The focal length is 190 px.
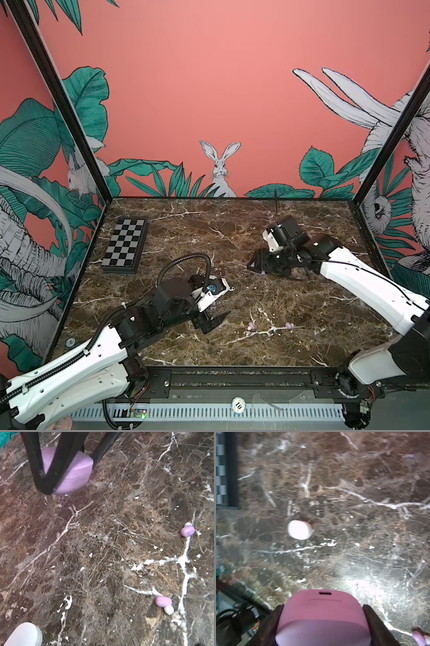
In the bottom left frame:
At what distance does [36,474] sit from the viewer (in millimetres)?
151

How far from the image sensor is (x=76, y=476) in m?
0.17

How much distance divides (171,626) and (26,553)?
0.906ft

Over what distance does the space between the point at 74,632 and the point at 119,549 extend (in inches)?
5.74

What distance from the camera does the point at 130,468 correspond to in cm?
45.4

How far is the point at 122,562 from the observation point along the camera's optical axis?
12.97 inches

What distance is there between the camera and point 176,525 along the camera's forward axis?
13.92 inches

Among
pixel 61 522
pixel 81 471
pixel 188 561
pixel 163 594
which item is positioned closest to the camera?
pixel 81 471

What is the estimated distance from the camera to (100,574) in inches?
12.73

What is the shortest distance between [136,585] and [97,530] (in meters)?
0.13

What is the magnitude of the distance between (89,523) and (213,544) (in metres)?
0.22

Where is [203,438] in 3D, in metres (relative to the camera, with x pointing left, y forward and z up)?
(-0.221, 0.471, 0.218)

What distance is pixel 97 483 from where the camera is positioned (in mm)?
443

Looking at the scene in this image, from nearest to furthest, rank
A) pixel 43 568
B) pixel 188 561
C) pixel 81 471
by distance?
pixel 81 471 → pixel 188 561 → pixel 43 568

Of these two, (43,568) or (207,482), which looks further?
(207,482)

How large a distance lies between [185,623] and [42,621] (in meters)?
0.21

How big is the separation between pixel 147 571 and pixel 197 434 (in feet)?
1.18

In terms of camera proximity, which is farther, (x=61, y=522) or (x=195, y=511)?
(x=61, y=522)

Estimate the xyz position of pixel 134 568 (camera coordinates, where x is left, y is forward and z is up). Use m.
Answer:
(-0.044, 0.321, -0.045)

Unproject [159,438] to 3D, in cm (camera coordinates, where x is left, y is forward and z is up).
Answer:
(-12.9, 49.7, 23.3)

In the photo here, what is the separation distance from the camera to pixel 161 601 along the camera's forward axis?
274 millimetres

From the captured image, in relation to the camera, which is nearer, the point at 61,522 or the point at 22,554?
the point at 22,554

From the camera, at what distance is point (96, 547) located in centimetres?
35.3
